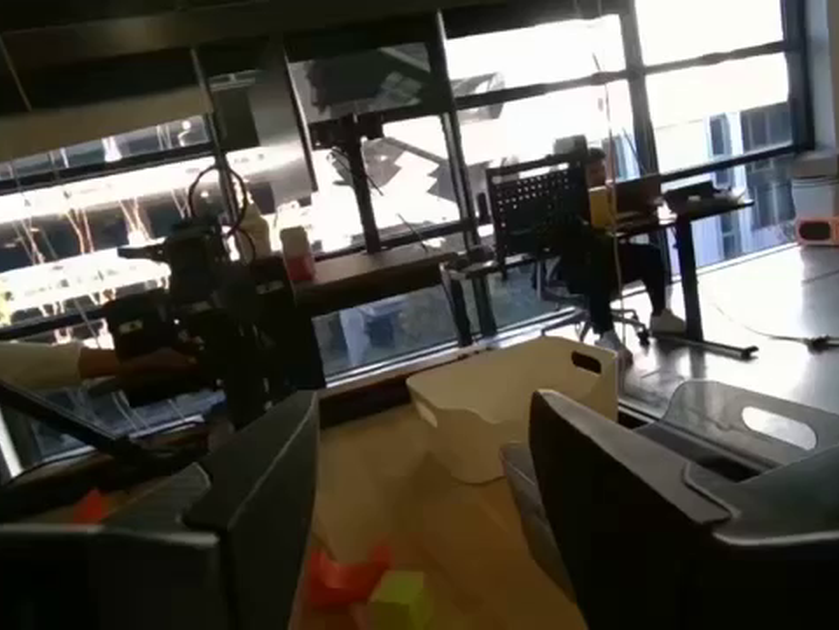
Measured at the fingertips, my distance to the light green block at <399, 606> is 30.0 cm.
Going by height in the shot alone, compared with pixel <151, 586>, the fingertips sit higher.
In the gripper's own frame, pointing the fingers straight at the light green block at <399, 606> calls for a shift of 0.2 cm right and 24.4 cm down.
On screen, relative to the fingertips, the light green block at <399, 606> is lower.
